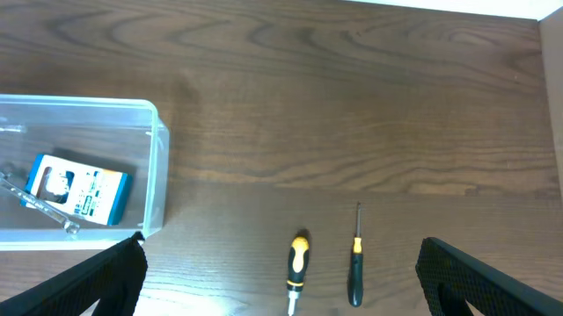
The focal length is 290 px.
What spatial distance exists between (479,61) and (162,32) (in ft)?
1.91

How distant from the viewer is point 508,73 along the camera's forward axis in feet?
1.74

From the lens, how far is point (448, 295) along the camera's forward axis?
0.08 metres

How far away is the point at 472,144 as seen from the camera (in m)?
0.50

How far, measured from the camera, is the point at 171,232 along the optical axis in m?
0.43

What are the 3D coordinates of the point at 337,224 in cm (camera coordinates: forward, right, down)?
(45.5, 9.3, 10.8)

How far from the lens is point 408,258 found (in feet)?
1.49

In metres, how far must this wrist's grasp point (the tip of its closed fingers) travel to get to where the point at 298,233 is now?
0.36

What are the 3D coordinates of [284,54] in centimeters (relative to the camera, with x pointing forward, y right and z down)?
(50.2, 1.0, -17.9)

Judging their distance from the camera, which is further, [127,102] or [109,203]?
[109,203]

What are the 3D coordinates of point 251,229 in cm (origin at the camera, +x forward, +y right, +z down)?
(44.4, -4.3, 11.4)

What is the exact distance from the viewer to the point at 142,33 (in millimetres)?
489

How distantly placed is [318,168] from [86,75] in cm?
41.2

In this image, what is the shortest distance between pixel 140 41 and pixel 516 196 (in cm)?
70.0

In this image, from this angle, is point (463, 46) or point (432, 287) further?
point (463, 46)

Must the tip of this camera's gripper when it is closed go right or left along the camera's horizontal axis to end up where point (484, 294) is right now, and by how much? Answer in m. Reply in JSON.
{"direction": "right", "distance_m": 0.047}

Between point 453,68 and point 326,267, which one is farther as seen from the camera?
point 453,68

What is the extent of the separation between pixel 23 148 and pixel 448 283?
0.57 m

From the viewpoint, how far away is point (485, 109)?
51.3cm

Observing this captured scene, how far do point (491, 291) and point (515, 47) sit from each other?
26.40 inches

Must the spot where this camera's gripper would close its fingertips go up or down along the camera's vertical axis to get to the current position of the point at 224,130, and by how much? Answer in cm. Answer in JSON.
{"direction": "up", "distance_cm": 7.8}

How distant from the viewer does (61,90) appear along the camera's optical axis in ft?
1.51

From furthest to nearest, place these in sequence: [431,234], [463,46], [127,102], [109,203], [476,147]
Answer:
[463,46] → [476,147] → [431,234] → [109,203] → [127,102]

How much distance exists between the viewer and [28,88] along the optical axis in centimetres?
45.7

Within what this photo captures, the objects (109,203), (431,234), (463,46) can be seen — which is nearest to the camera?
(109,203)

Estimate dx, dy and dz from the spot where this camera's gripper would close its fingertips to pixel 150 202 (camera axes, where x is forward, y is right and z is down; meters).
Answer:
(0.258, -0.158, 0.022)

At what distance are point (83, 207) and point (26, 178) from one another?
11.4 cm
